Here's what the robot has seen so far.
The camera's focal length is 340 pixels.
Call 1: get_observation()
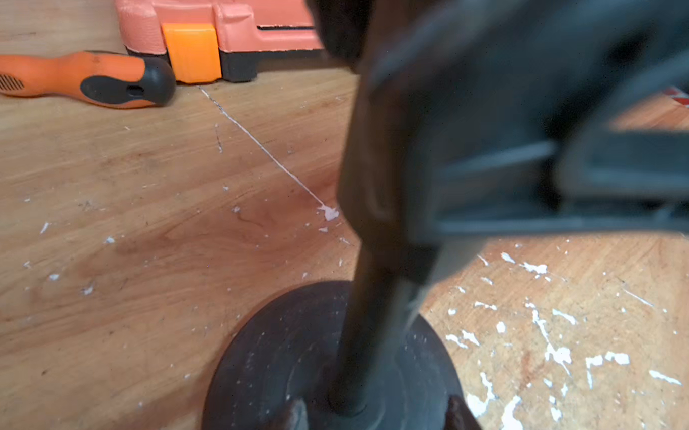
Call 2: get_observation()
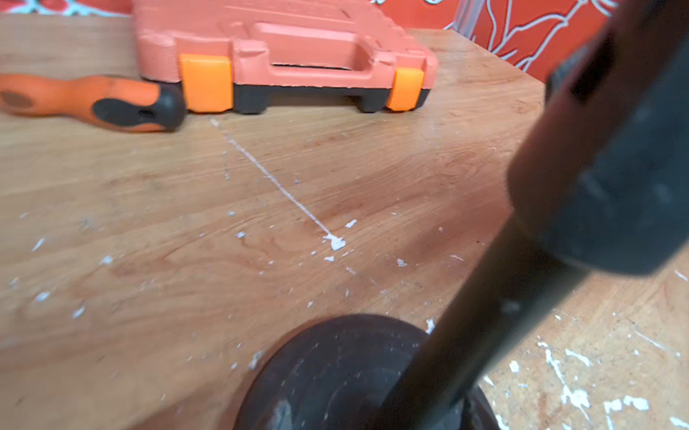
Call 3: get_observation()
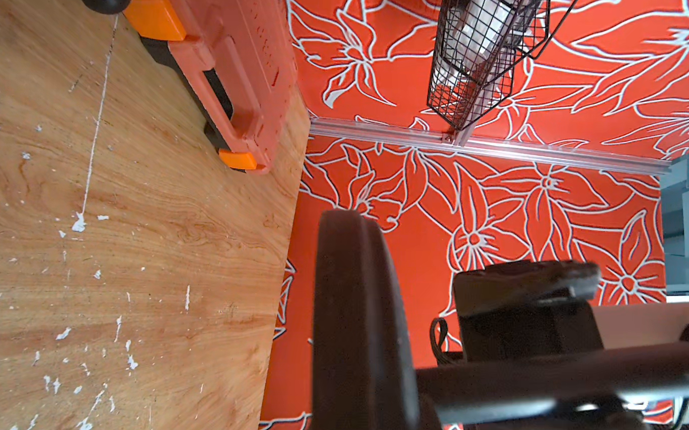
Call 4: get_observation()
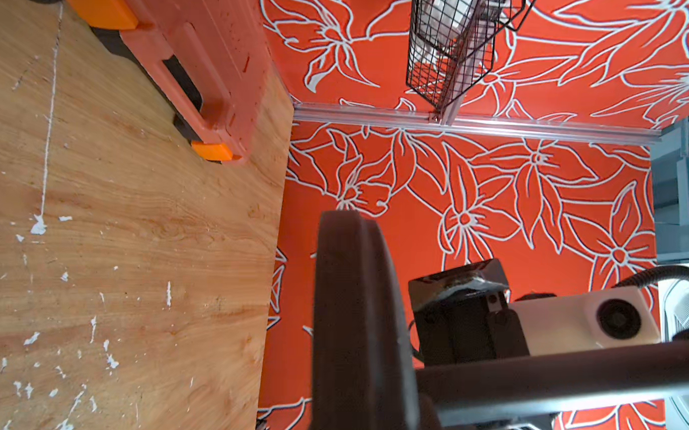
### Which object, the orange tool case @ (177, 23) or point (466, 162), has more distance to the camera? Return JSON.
{"answer": "point (466, 162)"}

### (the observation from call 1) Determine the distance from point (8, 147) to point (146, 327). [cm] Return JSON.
{"answer_cm": 15.1}

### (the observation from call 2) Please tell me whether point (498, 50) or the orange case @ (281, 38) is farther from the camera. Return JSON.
{"answer": "point (498, 50)"}

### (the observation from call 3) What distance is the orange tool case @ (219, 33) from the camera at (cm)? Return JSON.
{"answer_cm": 31.9}

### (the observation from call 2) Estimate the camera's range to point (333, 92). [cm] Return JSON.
{"answer_cm": 31.7}

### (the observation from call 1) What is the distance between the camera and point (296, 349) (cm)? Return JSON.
{"answer_cm": 15.5}

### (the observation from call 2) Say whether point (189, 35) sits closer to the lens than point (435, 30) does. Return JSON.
{"answer": true}

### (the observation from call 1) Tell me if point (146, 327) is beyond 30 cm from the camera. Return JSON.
{"answer": false}

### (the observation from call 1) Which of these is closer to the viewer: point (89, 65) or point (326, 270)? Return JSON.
{"answer": "point (326, 270)"}

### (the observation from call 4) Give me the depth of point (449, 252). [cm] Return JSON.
{"answer_cm": 83.9}

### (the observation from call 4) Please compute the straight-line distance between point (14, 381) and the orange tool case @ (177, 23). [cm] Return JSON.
{"answer_cm": 28.4}

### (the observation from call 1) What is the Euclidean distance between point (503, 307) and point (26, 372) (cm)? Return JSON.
{"answer_cm": 23.4}

